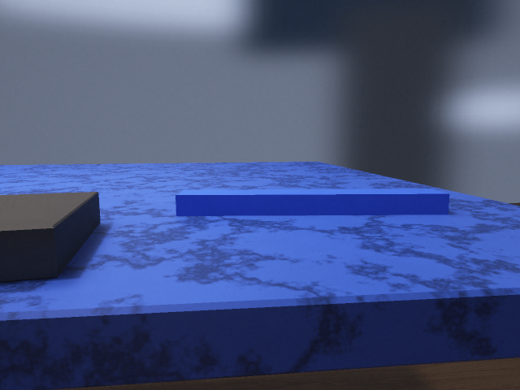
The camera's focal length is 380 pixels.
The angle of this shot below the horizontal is 8°.
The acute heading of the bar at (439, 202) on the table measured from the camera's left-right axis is 0°.
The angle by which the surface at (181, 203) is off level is 90°.
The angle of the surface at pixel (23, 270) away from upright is 0°.
